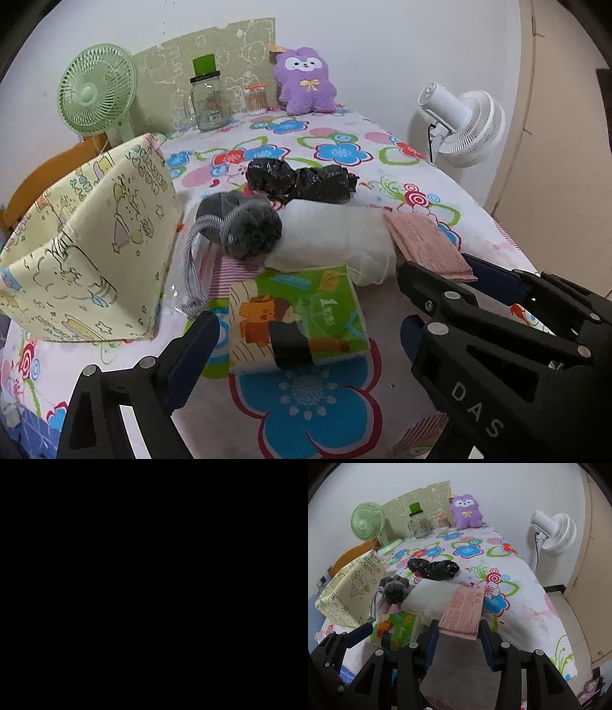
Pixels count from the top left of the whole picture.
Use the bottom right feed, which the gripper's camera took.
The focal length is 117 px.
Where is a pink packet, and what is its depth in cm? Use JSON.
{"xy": [465, 609], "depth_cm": 12.9}
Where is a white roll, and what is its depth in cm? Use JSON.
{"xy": [431, 593], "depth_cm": 17.0}
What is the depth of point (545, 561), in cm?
74.6
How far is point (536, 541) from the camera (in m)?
0.495
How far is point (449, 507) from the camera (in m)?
0.526
